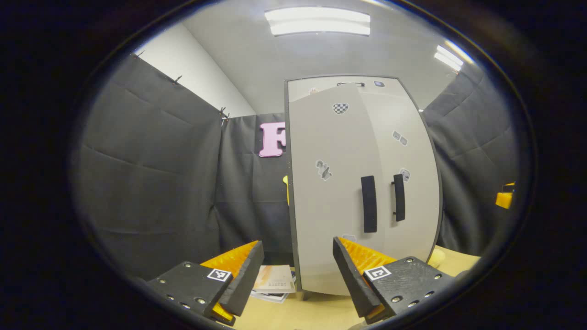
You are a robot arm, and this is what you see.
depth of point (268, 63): 62.8 inches
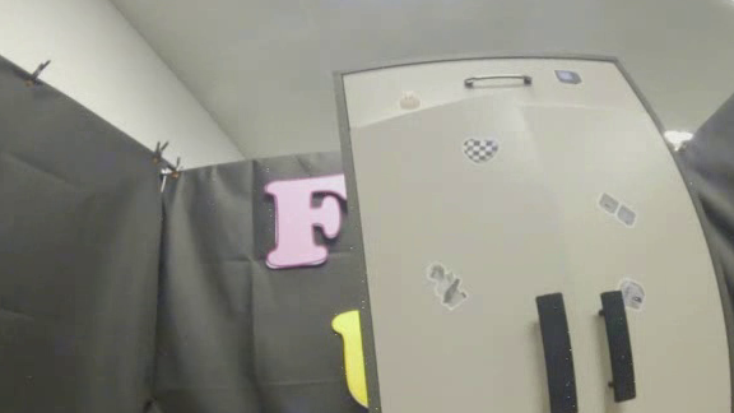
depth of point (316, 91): 100.2 inches
